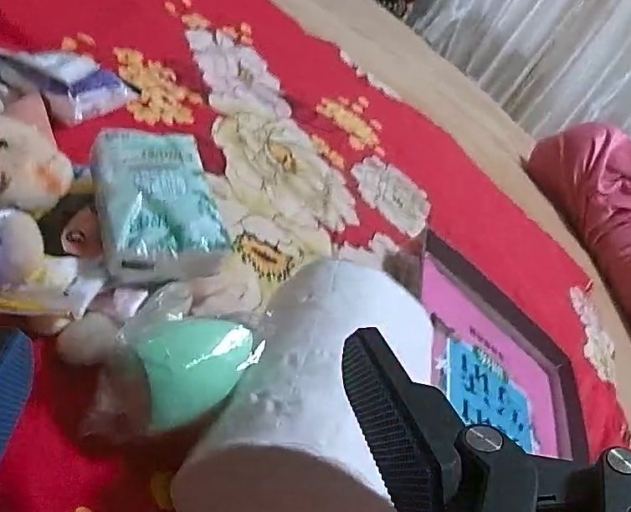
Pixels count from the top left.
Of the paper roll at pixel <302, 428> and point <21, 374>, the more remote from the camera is the paper roll at pixel <302, 428>.
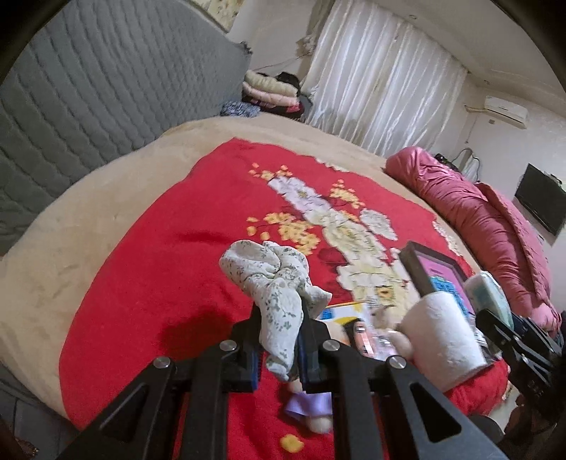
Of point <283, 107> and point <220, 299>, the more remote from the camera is point <283, 107>.
